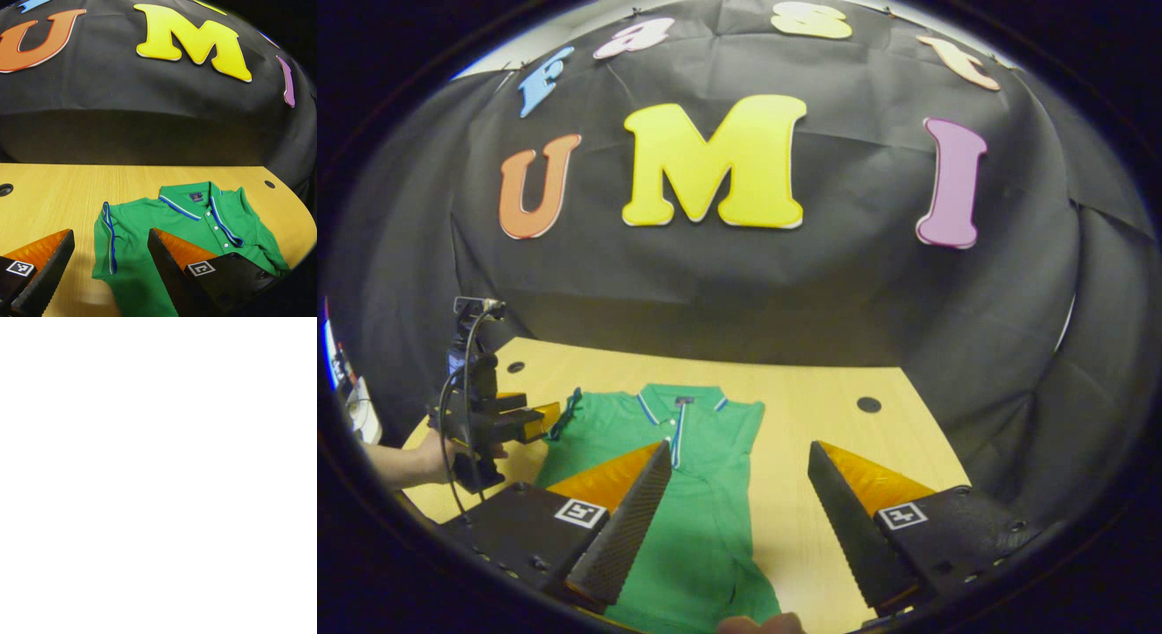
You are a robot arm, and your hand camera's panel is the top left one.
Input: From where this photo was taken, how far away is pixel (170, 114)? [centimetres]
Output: 33.6
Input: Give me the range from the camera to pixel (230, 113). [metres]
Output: 0.383
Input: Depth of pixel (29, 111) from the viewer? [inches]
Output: 8.0
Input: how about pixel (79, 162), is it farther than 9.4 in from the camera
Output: yes
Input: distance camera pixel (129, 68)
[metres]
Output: 0.238
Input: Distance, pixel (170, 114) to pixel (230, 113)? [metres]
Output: 0.211
